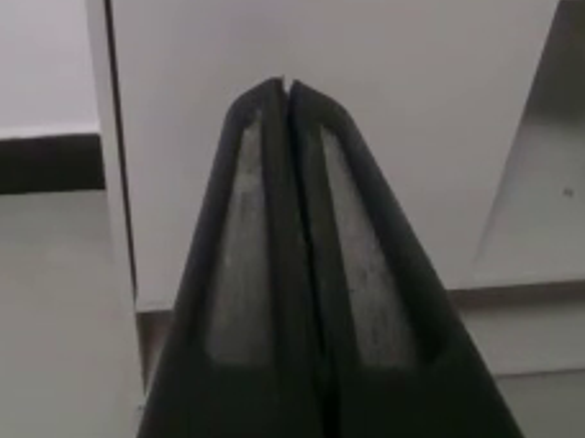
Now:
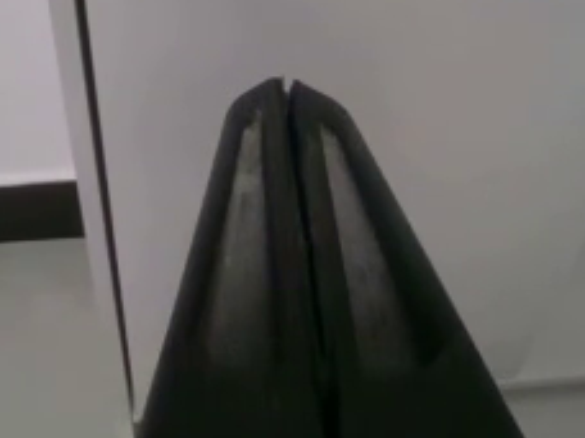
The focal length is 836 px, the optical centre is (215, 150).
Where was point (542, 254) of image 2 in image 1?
[481, 144]
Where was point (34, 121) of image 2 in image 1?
[49, 75]
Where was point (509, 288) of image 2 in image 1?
[456, 177]
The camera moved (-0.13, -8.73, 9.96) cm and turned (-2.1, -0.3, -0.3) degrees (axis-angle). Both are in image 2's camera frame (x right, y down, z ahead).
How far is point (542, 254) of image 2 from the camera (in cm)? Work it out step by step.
In image 1: (481, 144)
Lens distortion: small
Without the rotation = (481, 144) rotated by (2.1, 0.3, 0.3) degrees = (486, 115)
Parallax in y = 115 - 254 = -139 px
Pixels from centre = 115 - 150 = -35 px
Depth = (focal length * move down - pixels from centre * move ahead) / parallax = (836 * (-8.73) - (-35) * 9.96) / (-139) = (-7298.28 - (-348.6)) / (-139) = -6949.68 / (-139) = 50.0 cm
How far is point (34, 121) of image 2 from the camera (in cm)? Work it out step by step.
In image 1: (49, 75)
Lens distortion: small
Without the rotation = (49, 75) rotated by (2.1, 0.3, 0.3) degrees = (53, 43)
Parallax in y = 43 - 121 = -78 px
Pixels from centre = 43 - 150 = -107 px
Depth = (focal length * move down - pixels from centre * move ahead) / parallax = (836 * (-8.73) - (-107) * 9.96) / (-78) = (-7298.28 - (-1065.72)) / (-78) = -6232.56 / (-78) = 79.9 cm
